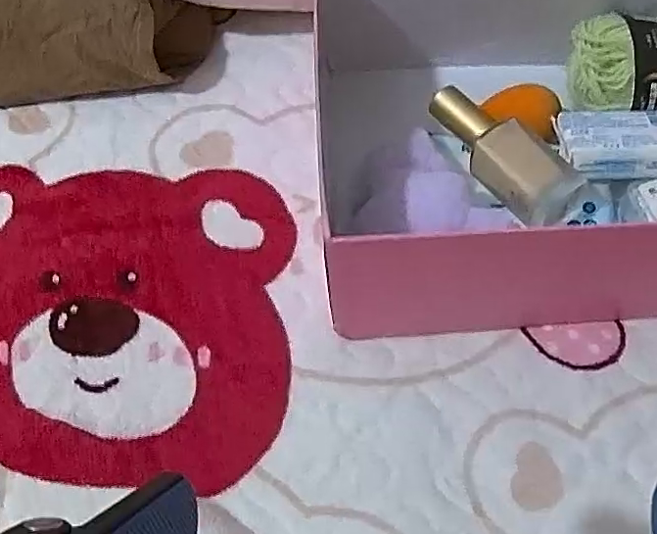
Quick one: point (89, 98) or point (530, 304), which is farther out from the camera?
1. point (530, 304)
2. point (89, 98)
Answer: 2
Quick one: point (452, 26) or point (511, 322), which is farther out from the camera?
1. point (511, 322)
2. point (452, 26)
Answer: 2
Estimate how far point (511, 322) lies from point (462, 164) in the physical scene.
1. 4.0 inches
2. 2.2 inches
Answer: 1
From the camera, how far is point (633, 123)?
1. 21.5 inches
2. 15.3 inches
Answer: 2
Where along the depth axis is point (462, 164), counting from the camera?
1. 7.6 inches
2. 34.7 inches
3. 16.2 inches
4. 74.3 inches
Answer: 3
